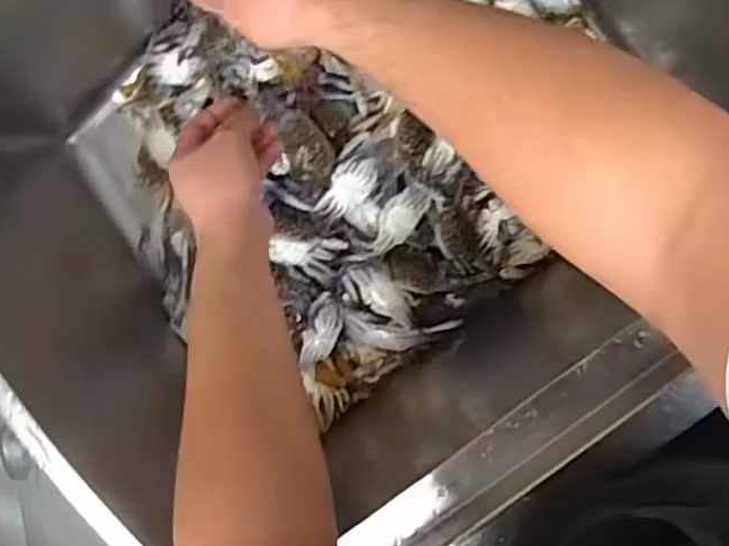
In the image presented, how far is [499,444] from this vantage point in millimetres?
474

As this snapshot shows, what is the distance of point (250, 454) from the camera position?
0.380 meters

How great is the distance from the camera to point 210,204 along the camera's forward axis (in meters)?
0.477

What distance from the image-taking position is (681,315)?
9.13 inches

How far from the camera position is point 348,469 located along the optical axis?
773mm

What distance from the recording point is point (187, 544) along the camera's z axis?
0.361 m

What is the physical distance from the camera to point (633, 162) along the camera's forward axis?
0.758 ft

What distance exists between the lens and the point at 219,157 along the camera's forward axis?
49.4 cm
